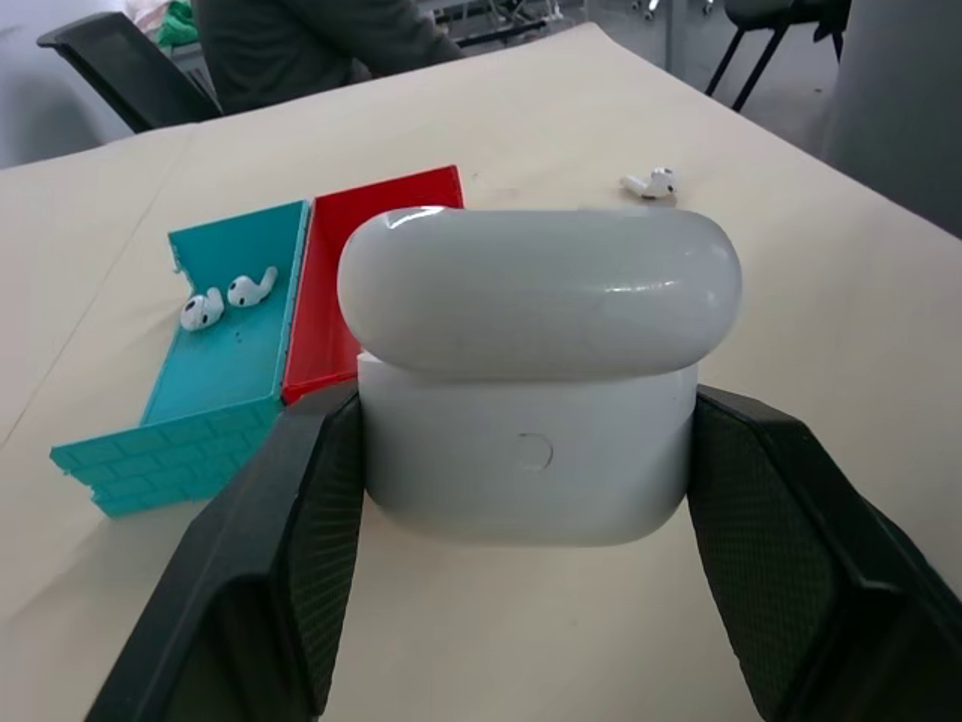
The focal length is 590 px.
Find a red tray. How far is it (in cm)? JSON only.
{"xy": [322, 357], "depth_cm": 24.1}
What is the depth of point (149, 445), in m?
0.19
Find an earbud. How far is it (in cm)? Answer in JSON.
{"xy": [245, 294], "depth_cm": 29.9}
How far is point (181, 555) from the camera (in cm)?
6.2
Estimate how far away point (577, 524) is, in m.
0.09
